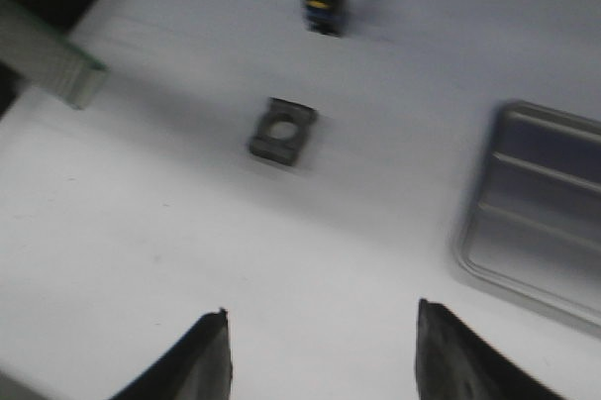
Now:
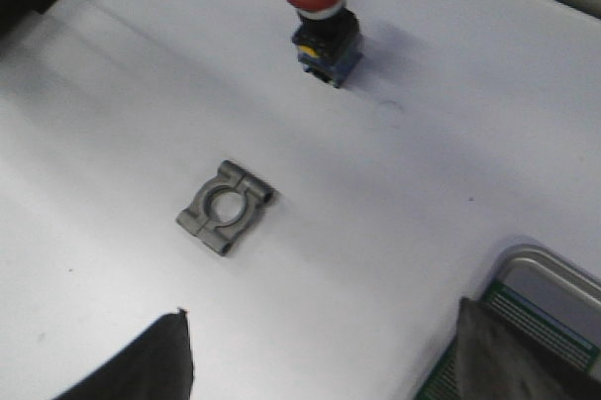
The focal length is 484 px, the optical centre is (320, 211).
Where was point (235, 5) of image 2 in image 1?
[240, 0]
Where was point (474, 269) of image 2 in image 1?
[479, 127]
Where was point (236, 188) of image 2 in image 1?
[288, 114]
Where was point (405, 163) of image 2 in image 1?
[407, 74]
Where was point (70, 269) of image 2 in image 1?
[165, 206]
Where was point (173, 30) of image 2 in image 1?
[195, 25]
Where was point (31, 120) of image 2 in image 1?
[90, 111]
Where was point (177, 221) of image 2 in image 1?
[249, 145]
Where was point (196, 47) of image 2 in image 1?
[218, 33]
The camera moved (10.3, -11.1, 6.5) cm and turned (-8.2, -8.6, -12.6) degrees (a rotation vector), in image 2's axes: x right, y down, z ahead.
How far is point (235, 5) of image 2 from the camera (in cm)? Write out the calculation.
Same point in image 1: (240, 0)
Lens distortion: small
Without the rotation = (240, 0) rotated by (8.2, 8.6, 12.6) degrees = (369, -92)
Parallax in x = 369 - 235 = 134 px
Pixels from centre = 369 - 320 = 49 px
Depth = (focal length * move right - pixels from centre * move ahead) / parallax = (484 * 10.3 - 49 * 6.5) / 134 = (4985.2 - 318.5) / 134 = 4666.7 / 134 = 34.8 cm
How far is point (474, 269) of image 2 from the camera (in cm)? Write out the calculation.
Same point in image 1: (479, 127)
Lens distortion: small
Without the rotation = (479, 127) rotated by (8.2, 8.6, 12.6) degrees = (595, 95)
Parallax in y = 95 - 269 = -174 px
Pixels from centre = 95 - 211 = -116 px
Depth = (focal length * move down - pixels from centre * move ahead) / parallax = (484 * (-11.1) - (-116) * 6.5) / (-174) = (-5372.4 - (-754)) / (-174) = -4618.4 / (-174) = 26.5 cm
